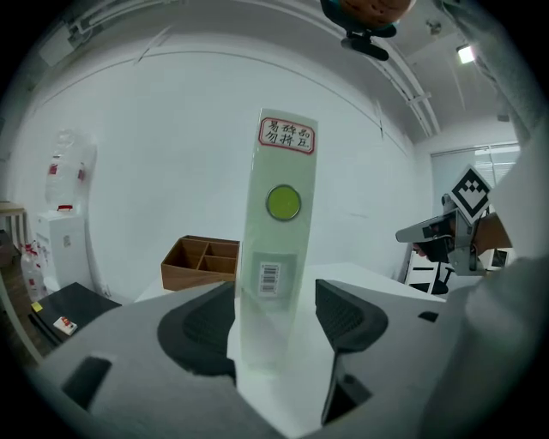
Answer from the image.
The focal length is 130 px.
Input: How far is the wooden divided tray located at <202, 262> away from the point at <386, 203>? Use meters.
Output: 1.65 m
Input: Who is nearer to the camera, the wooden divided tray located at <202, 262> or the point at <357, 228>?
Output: the wooden divided tray located at <202, 262>
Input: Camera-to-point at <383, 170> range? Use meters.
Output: 1.10 m
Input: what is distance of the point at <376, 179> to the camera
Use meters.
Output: 1.05 m
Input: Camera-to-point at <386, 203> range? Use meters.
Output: 1.14 m
